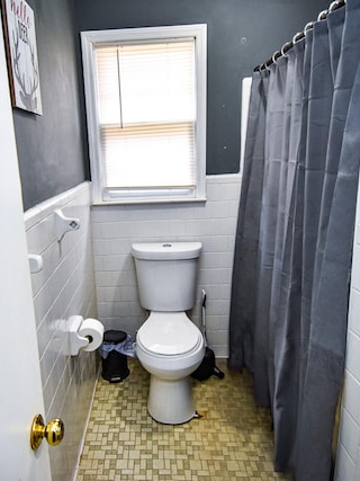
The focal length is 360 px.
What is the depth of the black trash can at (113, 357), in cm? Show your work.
Edge pixels: (115, 329), (115, 383)
True span ~ 34.3 cm
Apparent span = 383 - 329 = 54 px
Depth = focal length * true span / apparent span = 360 * 34.3 / 54 = 228.7 cm
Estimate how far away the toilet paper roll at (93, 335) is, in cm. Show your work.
Edge pixels: (91, 318), (91, 352)
True span ~ 14.4 cm
Apparent span = 352 - 318 = 34 px
Depth = focal length * true span / apparent span = 360 * 14.4 / 34 = 152.5 cm
